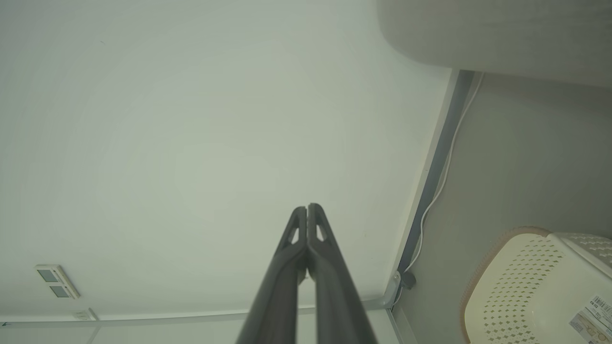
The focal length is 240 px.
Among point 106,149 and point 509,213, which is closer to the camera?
point 509,213

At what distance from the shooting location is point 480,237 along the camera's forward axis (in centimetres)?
60.6

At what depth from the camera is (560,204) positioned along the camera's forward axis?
0.413m

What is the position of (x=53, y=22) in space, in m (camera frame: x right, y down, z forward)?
(-0.530, -0.354, 0.456)

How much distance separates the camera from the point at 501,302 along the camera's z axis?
0.455m

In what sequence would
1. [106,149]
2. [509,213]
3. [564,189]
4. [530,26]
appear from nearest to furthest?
[530,26]
[564,189]
[509,213]
[106,149]

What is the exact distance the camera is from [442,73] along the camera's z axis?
24.30 inches

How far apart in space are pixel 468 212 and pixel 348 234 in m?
0.381

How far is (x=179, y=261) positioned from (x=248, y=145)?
0.502m

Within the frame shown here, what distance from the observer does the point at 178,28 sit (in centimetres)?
50.2

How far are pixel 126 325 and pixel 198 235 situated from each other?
55.8cm

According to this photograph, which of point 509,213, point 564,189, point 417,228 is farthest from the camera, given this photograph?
point 417,228

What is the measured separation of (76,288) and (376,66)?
4.138 feet

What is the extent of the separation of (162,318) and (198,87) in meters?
0.934

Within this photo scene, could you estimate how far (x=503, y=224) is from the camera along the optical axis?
53.8 cm

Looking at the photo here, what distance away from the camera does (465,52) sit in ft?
0.784

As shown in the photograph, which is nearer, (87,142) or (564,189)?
(564,189)

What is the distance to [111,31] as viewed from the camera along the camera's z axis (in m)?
0.485

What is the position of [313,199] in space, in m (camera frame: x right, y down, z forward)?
(0.030, 0.032, 0.767)

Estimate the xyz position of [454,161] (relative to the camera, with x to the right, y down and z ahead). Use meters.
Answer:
(0.455, -0.087, 0.701)

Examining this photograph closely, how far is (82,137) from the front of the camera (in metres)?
0.586

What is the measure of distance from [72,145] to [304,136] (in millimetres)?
609

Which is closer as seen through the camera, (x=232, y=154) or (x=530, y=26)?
(x=530, y=26)
